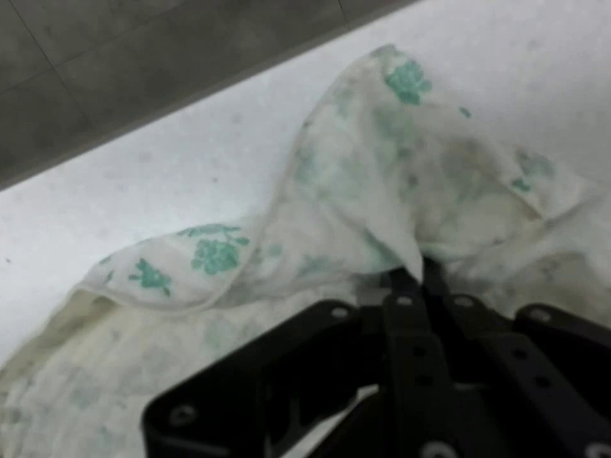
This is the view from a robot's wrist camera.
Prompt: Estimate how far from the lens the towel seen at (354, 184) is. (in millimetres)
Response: 147 mm

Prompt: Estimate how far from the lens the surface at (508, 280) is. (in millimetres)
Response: 147 mm

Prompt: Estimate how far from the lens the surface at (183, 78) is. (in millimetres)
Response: 1007 mm

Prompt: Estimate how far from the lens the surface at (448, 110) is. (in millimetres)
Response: 143 mm

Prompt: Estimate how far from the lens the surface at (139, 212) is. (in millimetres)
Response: 168 mm

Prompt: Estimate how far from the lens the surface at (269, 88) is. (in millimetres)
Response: 146 mm

